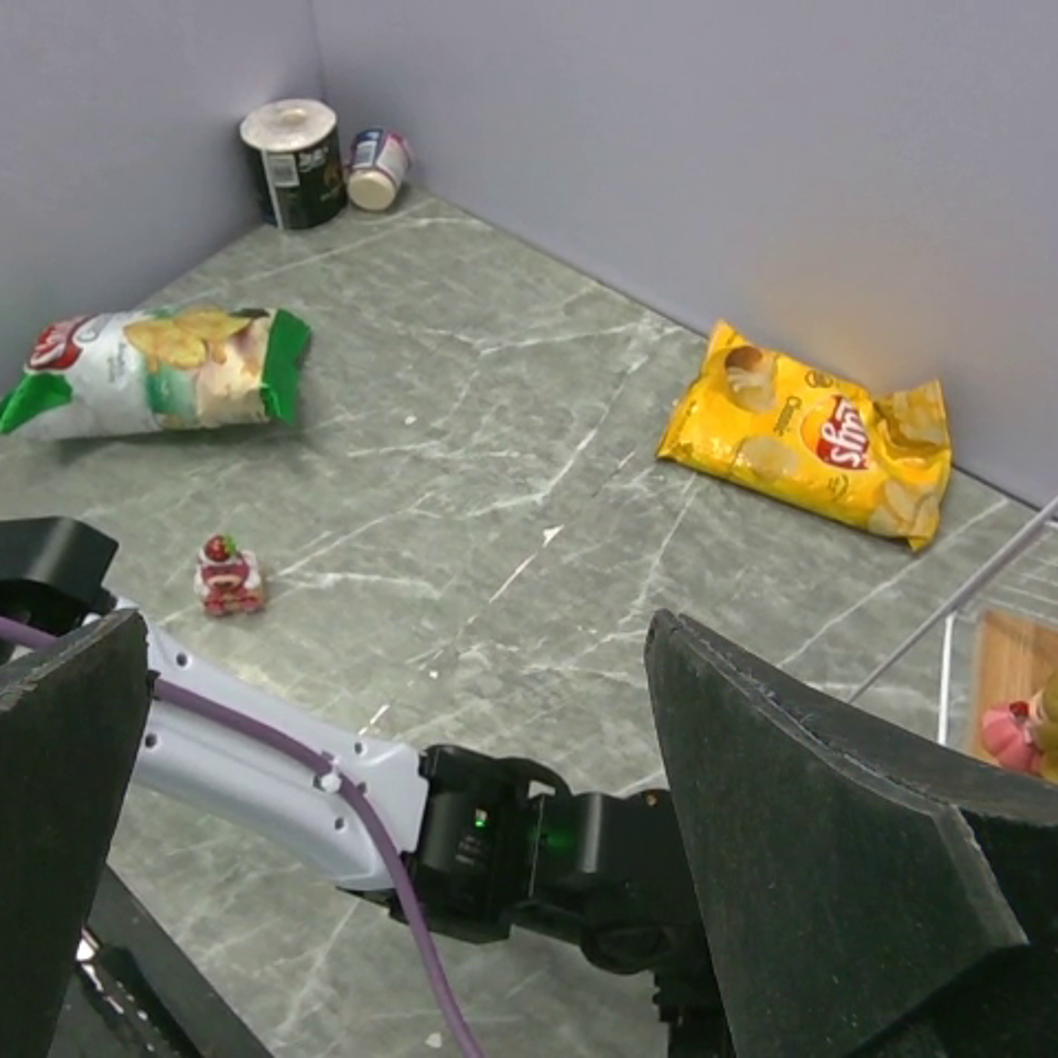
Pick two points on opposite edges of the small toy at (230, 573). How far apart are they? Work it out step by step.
Physical size ≈ 4.9 cm
Edges: (195, 578), (259, 570)
Size in pixels = √((259 − 195)² + (578 − 570)²) = 64 px
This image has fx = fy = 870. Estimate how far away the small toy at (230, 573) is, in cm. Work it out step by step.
Depth = focal length × physical size ÷ size in pixels = 870 × 4.9 ÷ 64 = 66.6 cm
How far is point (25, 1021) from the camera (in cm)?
10.4
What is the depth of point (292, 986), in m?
0.549
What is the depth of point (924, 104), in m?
0.606
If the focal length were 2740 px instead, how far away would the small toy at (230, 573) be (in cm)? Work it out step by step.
Depth = focal length × physical size ÷ size in pixels = 2740 × 4.9 ÷ 64 = 209.8 cm
